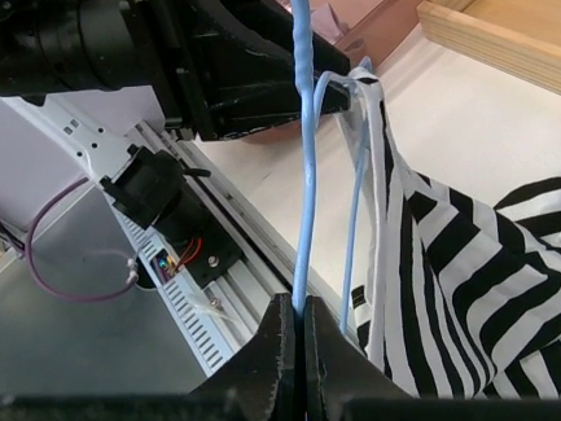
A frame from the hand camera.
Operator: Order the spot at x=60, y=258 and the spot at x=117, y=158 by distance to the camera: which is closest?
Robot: spot at x=117, y=158
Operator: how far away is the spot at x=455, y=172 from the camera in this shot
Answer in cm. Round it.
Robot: 55
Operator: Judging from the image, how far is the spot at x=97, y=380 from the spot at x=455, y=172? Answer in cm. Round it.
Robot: 50
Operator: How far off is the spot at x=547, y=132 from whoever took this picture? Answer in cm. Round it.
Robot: 53
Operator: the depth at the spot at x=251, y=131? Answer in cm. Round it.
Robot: 31
